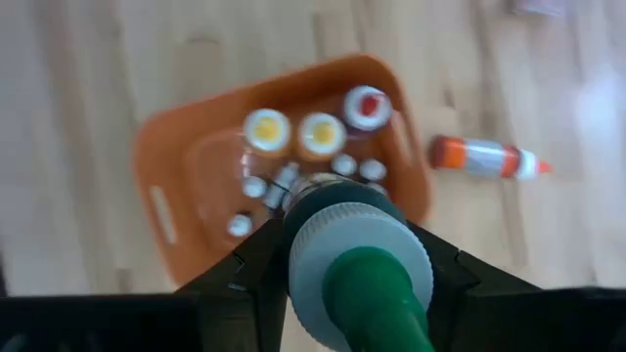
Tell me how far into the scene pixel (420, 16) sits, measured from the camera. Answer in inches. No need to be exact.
Approx. 12 inches

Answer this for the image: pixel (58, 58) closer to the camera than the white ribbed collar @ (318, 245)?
Nope

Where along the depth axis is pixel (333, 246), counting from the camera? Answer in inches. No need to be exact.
Approx. 3 inches

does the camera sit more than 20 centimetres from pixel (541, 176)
Yep

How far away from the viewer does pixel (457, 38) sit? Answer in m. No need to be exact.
Approx. 0.32 metres

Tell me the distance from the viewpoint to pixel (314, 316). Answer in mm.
Approx. 67 millimetres

